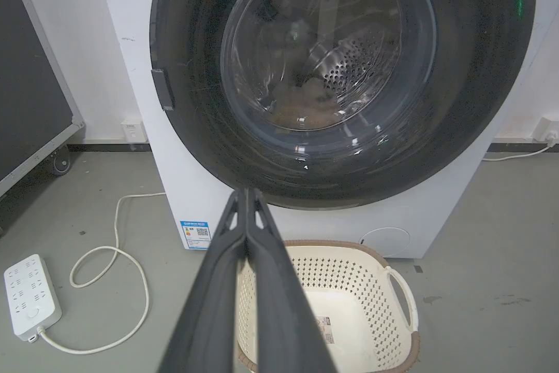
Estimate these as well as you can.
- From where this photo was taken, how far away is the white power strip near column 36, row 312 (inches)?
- 22.5 inches from the camera.
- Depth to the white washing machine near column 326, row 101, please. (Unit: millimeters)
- That's 431 millimeters.
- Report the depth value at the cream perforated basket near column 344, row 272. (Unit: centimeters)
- 56.3 centimeters.
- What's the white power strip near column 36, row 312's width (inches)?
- Around 4.3 inches, I'd say.
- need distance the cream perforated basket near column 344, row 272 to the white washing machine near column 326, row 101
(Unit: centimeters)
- About 37.4 centimeters, straight-line.
